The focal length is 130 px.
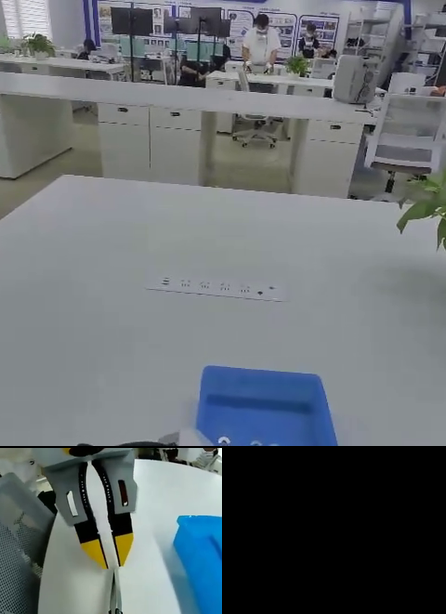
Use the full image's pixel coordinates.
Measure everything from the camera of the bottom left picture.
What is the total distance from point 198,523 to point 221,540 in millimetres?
68

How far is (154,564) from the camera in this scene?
0.588 feet

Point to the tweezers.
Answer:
(114,594)

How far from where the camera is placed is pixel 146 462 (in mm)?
570

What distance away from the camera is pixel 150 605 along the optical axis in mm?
136

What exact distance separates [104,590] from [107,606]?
22 mm

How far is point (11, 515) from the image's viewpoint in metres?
0.192

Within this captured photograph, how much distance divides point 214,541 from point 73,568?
0.857 ft

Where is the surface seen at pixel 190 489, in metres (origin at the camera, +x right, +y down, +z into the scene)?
(0.263, -0.154, 0.367)

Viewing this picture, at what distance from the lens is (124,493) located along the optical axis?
123 mm

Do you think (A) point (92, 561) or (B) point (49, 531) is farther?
(B) point (49, 531)

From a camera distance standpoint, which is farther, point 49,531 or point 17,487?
point 49,531

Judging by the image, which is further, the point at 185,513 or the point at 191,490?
the point at 191,490

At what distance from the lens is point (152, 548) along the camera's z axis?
20.0 centimetres

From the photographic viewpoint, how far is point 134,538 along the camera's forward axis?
0.708ft

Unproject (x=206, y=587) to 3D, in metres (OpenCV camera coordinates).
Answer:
(0.114, 0.061, 0.113)

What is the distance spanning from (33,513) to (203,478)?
2.278 ft

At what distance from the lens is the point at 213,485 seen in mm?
434
